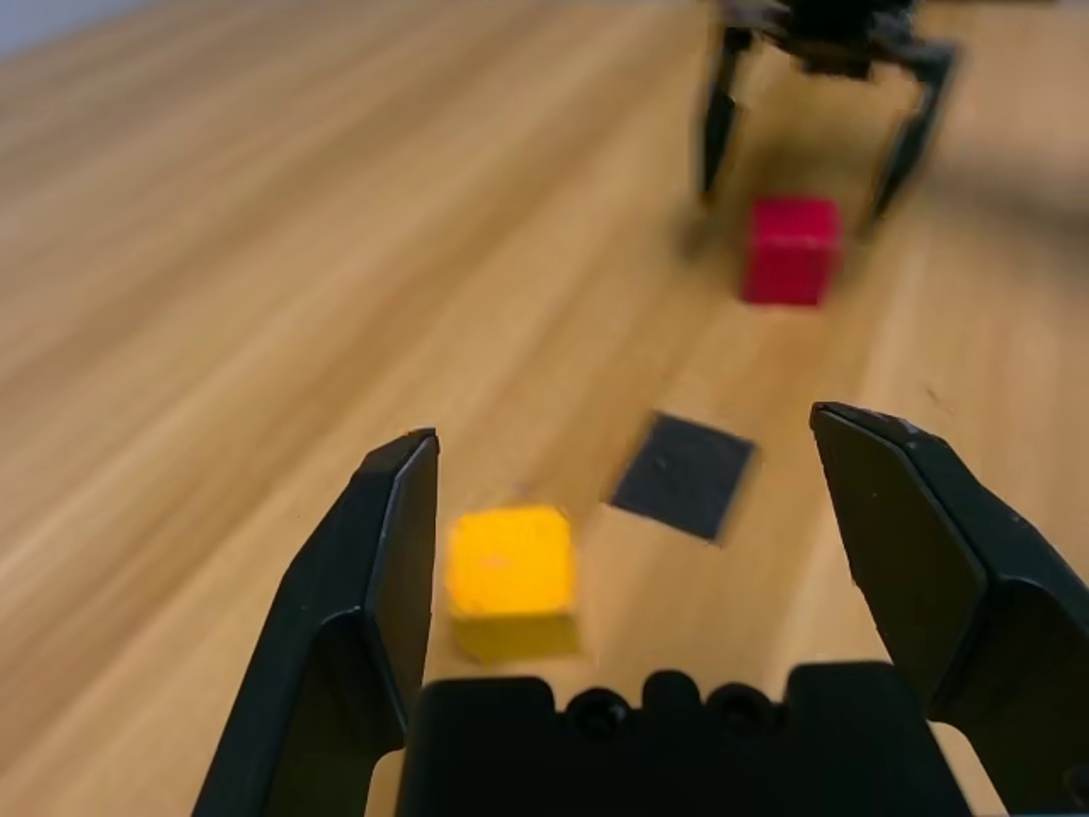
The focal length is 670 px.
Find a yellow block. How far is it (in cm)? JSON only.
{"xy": [513, 554], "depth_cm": 22.1}
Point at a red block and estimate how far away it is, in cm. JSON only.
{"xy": [795, 254], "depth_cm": 32.4}
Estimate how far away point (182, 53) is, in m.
0.62
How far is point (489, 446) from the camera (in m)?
0.31
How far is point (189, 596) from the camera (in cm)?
26.2
